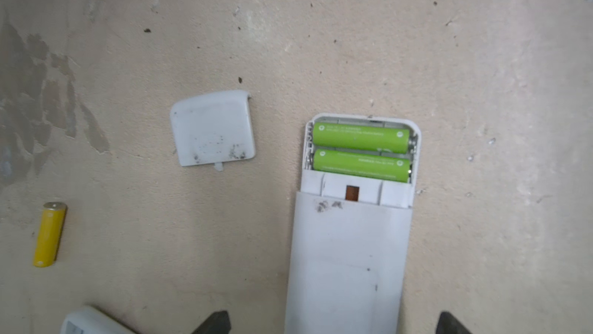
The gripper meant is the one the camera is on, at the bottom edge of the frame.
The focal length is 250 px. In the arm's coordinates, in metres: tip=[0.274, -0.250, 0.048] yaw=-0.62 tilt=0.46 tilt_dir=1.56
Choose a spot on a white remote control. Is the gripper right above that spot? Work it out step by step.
White remote control: at (347, 276)
Going straight down, the gripper lands at: (341, 297)
Error right in the image ~ 0.002 m
Error up in the image ~ 0.009 m
Image right, in the arm's axes = (cos(yaw), sin(yaw)) = (cos(-0.62), sin(-0.62)) = (0.814, -0.581)
Image up, in the arm's axes = (-sin(yaw), cos(yaw)) = (0.581, 0.814)
Move = error right * image right + error up * image up = 0.002 * (0.814, -0.581) + 0.009 * (0.581, 0.814) = (0.007, 0.006) m
Goal = tip + move = (0.274, -0.250) + (0.007, 0.006) = (0.281, -0.244) m
Length of the move = sqrt(0.007**2 + 0.006**2) = 0.009 m
Lined up (within 0.02 m)? 0.009 < 0.02, so yes
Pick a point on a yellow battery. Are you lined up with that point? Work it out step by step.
Yellow battery: at (49, 235)
Going straight down, the gripper lands at: (341, 297)
Error right in the image ~ -0.202 m
Error up in the image ~ 0.011 m
Image right, in the arm's axes = (cos(yaw), sin(yaw)) = (cos(-0.62), sin(-0.62)) = (0.814, -0.581)
Image up, in the arm's axes = (-sin(yaw), cos(yaw)) = (0.581, 0.814)
Move = error right * image right + error up * image up = -0.202 * (0.814, -0.581) + 0.011 * (0.581, 0.814) = (-0.158, 0.126) m
Goal = tip + move = (0.274, -0.250) + (-0.158, 0.126) = (0.116, -0.124) m
Length of the move = sqrt((-0.158)**2 + 0.126**2) = 0.202 m
Lined up (within 0.02 m)? 0.202 >= 0.02, so no
